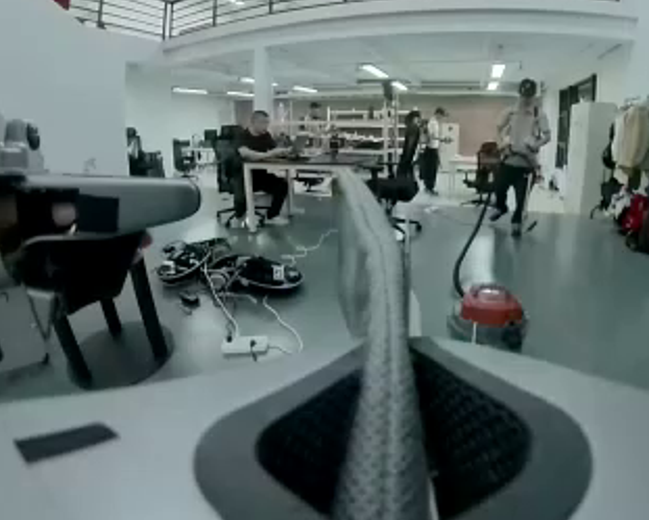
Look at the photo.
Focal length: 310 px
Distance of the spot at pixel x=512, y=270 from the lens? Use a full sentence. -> From where the picture was taken, the spot at pixel x=512, y=270 is about 2.21 metres away.
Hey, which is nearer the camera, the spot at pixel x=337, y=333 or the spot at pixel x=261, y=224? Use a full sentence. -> Of the spot at pixel x=337, y=333 and the spot at pixel x=261, y=224, the lower depth value goes to the spot at pixel x=337, y=333.
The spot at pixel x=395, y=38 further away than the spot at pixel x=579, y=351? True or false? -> true
